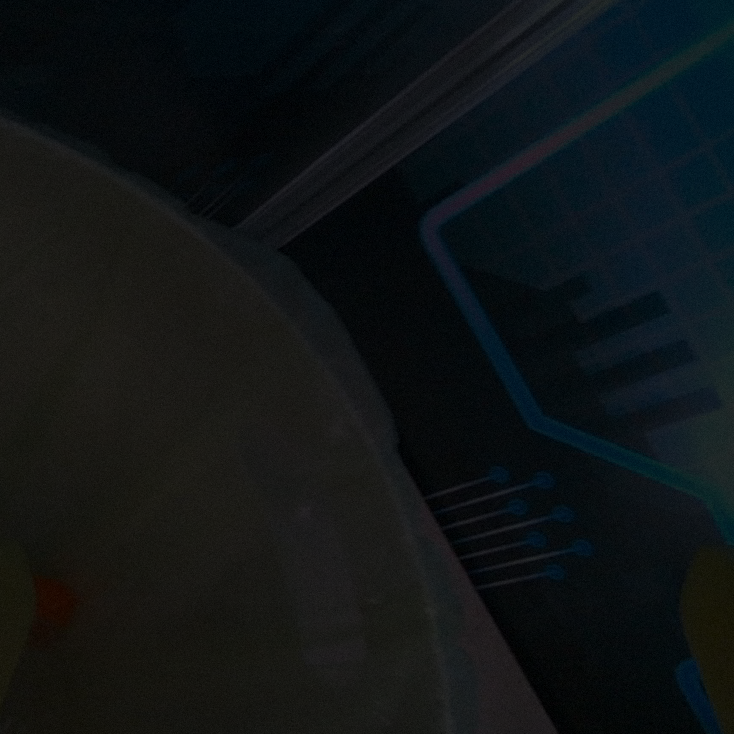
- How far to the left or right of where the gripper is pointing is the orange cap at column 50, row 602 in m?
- 0.135 m to the left
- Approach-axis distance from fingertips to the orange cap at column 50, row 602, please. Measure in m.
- 0.136 m
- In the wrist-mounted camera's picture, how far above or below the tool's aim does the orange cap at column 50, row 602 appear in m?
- 0.167 m down
